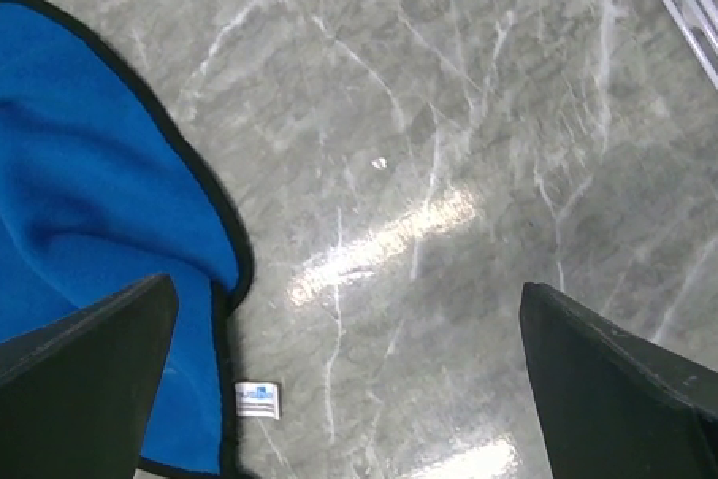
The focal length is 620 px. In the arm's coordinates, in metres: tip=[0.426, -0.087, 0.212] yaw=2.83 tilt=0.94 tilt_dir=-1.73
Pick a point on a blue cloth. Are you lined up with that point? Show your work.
Blue cloth: pixel (46, 184)
Going straight down, the gripper lands at: (434, 268)
Error right in the image ≈ -0.219 m
Error up in the image ≈ 0.044 m
Image right, in the arm's axes = (cos(yaw), sin(yaw)) = (cos(2.83), sin(2.83)) = (-0.952, 0.307)
Image up, in the arm's axes = (-sin(yaw), cos(yaw)) = (-0.307, -0.952)
Move = error right · image right + error up · image up = -0.219 · (-0.952, 0.307) + 0.044 · (-0.307, -0.952) = (0.195, -0.109) m
Target = tip + move = (0.426, -0.087) + (0.195, -0.109) = (0.621, -0.196) m
Distance to move = √(0.195² + (-0.109)²) = 0.223 m
Lined up (within 0.02 m)? 0.223 ≥ 0.02, so no
